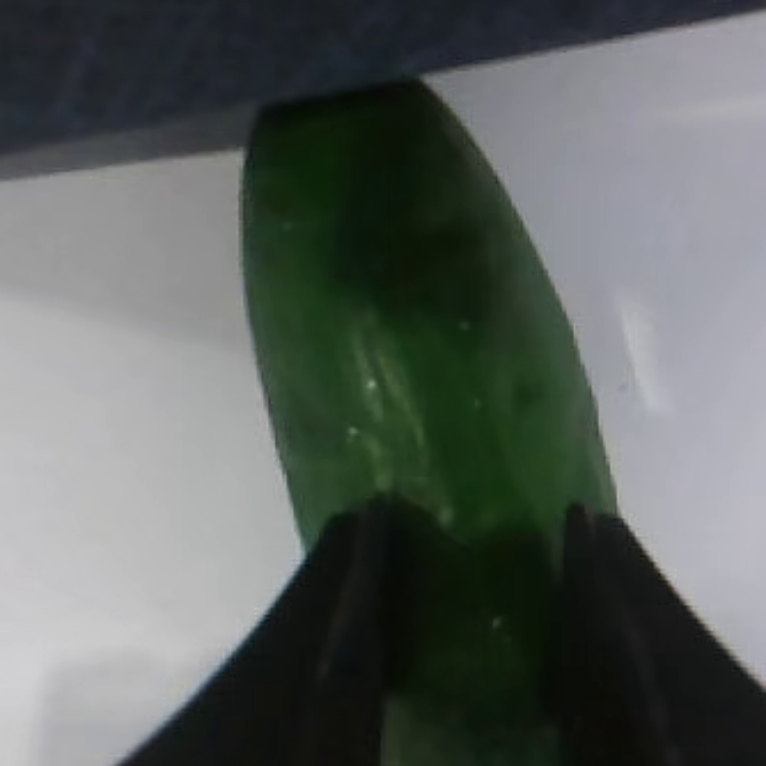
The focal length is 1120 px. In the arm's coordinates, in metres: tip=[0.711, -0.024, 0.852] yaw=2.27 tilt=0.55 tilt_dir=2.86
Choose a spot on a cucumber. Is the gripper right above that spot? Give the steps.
Cucumber: pixel (409, 342)
Going straight down, the gripper lands at: (469, 579)
Gap right in the picture ≈ -0.008 m
Gap up in the picture ≈ 0.026 m
Picture right, in the arm's axes = (cos(yaw), sin(yaw)) = (cos(2.27), sin(2.27)) = (-0.644, 0.765)
Picture up, in the arm's axes = (-sin(yaw), cos(yaw)) = (-0.765, -0.644)
Move = gap right * picture right + gap up * picture up = -0.008 * (-0.644, 0.765) + 0.026 * (-0.765, -0.644) = (-0.015, -0.023) m
Goal = tip + move = (0.711, -0.024) + (-0.015, -0.023) = (0.696, -0.047) m
Length of the move = sqrt((-0.015)^2 + (-0.023)^2) = 0.027 m
Lined up (within 0.02 m)? 0.027 >= 0.02, so no
